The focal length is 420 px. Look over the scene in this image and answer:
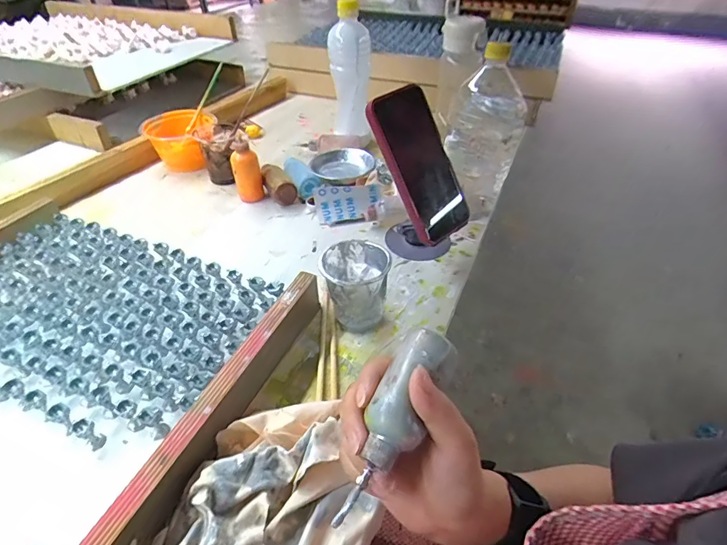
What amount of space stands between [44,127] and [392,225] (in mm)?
683

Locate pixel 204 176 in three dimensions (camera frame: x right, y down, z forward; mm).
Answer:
(-259, -157, 681)

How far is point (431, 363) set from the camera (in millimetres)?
251

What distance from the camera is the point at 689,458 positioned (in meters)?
0.265

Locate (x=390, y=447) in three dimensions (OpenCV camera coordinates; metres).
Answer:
(0.015, 0.098, 0.234)

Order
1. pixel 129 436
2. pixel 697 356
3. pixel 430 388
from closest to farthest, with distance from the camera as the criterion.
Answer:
1. pixel 430 388
2. pixel 129 436
3. pixel 697 356

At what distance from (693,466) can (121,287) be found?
50.0cm

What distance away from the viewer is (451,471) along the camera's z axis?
0.802ft

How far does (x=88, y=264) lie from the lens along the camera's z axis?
0.468 meters

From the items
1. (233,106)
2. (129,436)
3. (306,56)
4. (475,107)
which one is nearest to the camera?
(129,436)

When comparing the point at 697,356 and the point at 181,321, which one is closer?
the point at 181,321

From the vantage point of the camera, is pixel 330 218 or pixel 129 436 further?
pixel 330 218

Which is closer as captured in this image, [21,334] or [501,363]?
[21,334]

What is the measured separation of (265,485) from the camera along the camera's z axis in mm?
293

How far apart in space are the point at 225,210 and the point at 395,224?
25.9cm

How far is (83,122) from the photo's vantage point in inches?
28.78

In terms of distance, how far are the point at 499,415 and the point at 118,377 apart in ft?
3.760

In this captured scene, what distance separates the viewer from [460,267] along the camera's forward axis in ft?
1.644

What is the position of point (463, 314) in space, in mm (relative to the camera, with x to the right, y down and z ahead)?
(409, 173, 1710)

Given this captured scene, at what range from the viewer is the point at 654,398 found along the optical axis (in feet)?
4.180

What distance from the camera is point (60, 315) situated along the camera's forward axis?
409 millimetres

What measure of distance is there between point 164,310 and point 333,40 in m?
0.510

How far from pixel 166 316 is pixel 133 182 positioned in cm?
36.5
